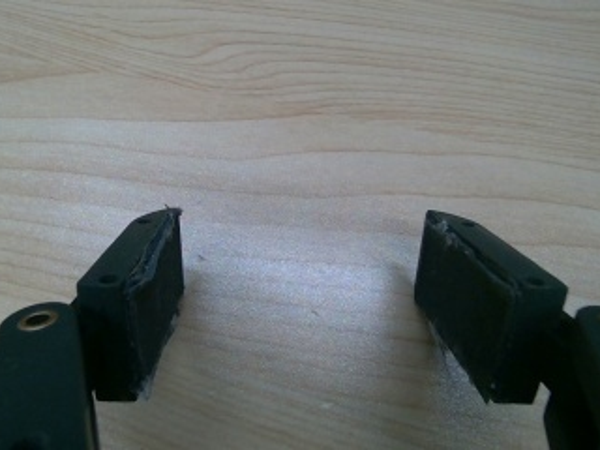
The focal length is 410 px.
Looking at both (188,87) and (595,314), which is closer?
(595,314)

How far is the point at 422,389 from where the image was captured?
98mm

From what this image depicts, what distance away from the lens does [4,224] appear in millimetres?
109

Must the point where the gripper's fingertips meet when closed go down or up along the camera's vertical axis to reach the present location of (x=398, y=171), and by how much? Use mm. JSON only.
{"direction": "up", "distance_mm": 23}

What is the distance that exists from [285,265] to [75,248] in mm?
58

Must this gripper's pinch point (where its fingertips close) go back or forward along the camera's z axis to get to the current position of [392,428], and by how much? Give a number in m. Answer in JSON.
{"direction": "back", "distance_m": 0.019}

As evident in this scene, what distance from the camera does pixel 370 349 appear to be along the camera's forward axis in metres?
0.10

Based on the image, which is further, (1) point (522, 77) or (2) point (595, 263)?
(1) point (522, 77)

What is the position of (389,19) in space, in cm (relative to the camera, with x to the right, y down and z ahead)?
(3.4, -8.0, 16.2)

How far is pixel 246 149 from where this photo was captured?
0.13 meters

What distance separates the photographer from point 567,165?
0.13 meters

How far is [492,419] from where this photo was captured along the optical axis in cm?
9.4

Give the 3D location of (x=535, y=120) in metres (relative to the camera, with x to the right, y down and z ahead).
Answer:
(0.077, -0.034, 0.140)

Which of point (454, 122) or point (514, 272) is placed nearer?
point (514, 272)

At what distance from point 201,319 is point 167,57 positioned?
98 mm

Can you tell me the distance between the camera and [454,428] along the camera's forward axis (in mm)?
94

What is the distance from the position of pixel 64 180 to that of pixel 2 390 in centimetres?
8.5

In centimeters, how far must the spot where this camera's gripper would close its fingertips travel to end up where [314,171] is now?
2.6

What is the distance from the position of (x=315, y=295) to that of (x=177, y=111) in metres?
0.08

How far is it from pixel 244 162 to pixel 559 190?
0.311ft

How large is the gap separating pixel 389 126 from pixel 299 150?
0.03 meters

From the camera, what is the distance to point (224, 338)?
0.325 feet

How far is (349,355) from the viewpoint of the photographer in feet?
0.33

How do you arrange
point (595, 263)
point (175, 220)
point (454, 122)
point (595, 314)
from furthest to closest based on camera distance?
point (454, 122), point (595, 263), point (175, 220), point (595, 314)

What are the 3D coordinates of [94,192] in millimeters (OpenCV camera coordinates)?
(-61, -10, 116)

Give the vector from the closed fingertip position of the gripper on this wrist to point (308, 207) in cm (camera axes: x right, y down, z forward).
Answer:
(0.3, -1.2, 0.6)

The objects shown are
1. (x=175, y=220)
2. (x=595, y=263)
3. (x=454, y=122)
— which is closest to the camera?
(x=175, y=220)
